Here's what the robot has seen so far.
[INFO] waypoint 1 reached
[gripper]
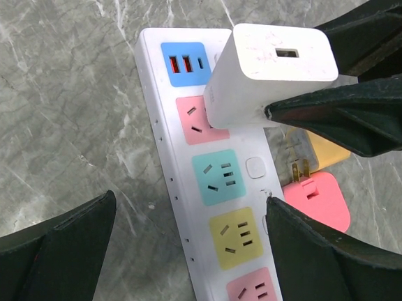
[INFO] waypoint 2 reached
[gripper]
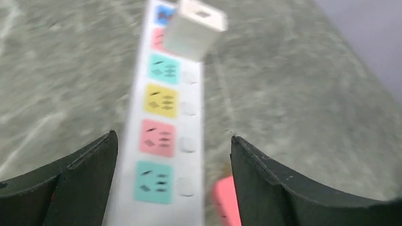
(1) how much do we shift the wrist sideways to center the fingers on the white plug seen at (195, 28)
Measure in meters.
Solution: right by 0.015
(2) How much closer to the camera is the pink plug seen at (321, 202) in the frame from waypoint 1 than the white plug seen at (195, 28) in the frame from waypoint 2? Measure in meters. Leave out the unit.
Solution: 0.042
